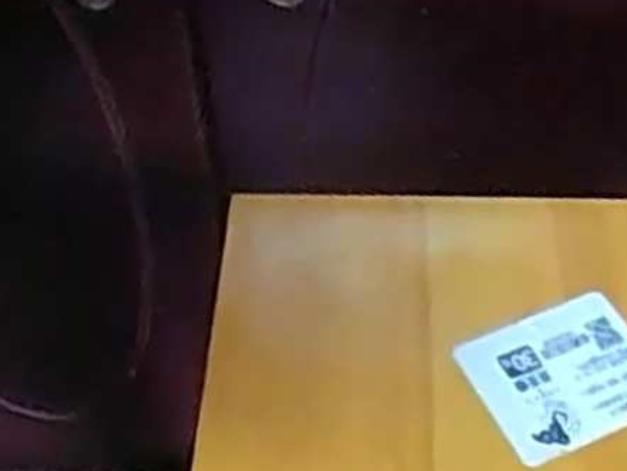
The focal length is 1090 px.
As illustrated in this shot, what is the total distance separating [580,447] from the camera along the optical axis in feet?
1.15

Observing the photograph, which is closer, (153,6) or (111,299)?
(153,6)

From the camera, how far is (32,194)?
0.59 m

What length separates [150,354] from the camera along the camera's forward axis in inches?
24.91

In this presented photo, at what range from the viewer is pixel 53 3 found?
1.744 ft

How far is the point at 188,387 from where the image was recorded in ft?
2.09

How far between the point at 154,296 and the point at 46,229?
0.07 m

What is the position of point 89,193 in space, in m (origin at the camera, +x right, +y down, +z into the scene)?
(-0.123, -0.023, 0.598)

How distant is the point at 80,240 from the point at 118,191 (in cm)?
3.7

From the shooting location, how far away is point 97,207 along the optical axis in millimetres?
602

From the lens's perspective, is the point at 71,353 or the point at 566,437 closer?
the point at 566,437

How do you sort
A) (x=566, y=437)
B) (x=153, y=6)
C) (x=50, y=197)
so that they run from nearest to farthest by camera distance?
(x=566, y=437)
(x=153, y=6)
(x=50, y=197)

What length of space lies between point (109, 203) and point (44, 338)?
0.09 m

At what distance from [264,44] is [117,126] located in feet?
0.31

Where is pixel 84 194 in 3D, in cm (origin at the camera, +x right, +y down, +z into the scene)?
(-12.6, -2.2, 59.8)

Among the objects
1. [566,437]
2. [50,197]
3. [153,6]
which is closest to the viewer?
[566,437]

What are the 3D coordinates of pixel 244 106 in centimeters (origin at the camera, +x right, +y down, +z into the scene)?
(-3.6, -6.8, 57.1)

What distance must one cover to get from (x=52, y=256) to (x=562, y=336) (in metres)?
0.33

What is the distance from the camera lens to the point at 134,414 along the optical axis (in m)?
0.64

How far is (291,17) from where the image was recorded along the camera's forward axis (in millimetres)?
532

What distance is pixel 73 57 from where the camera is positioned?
55.3 cm

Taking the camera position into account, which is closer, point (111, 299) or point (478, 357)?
point (478, 357)
